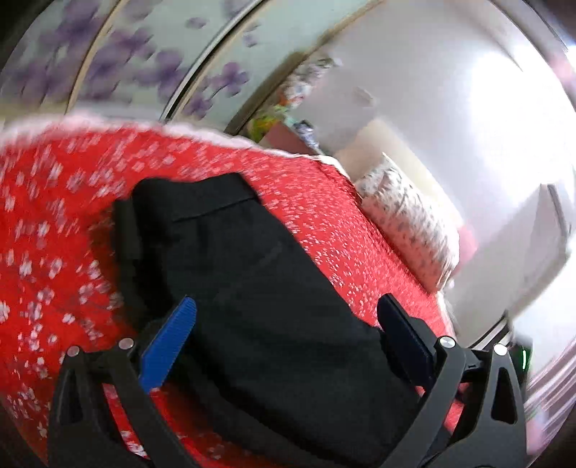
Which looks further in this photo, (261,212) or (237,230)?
(261,212)

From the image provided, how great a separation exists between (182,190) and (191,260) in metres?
0.07

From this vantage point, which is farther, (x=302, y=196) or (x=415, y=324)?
(x=302, y=196)

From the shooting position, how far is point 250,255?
19.1cm

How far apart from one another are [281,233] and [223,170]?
17.1 cm

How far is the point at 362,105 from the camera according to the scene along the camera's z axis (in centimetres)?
158.7

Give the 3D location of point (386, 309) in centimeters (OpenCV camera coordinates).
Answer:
(5.0, 3.7, 9.9)

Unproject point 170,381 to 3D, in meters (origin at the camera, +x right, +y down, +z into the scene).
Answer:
(-0.072, 0.089, 0.099)

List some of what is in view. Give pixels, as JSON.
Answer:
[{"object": "red flowered bedspread", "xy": [43, 252]}]

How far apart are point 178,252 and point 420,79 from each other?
2233 mm

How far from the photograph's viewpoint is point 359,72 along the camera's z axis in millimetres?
1504

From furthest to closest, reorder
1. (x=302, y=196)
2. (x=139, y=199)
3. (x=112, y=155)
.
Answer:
(x=302, y=196) → (x=112, y=155) → (x=139, y=199)

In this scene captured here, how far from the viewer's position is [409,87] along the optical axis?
1.40 metres

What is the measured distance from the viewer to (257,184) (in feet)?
1.33

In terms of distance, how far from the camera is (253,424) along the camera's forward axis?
0.10 m

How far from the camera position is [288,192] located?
505mm

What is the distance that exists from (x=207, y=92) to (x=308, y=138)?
84.1 centimetres

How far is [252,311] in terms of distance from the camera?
6.19 inches
